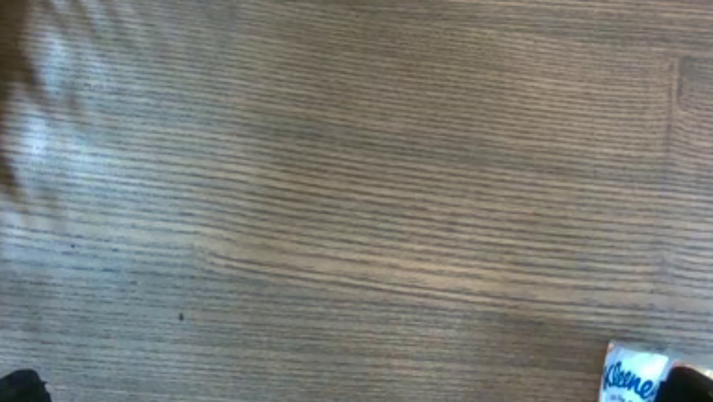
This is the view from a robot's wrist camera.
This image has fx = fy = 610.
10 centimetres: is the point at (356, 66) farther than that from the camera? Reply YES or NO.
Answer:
YES
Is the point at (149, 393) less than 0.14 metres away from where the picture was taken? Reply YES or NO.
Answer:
NO
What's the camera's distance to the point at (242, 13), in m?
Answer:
0.222 metres
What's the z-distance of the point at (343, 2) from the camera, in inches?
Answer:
8.8 inches
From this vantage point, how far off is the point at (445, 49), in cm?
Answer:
22.1 centimetres
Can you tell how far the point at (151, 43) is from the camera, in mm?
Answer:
220 millimetres
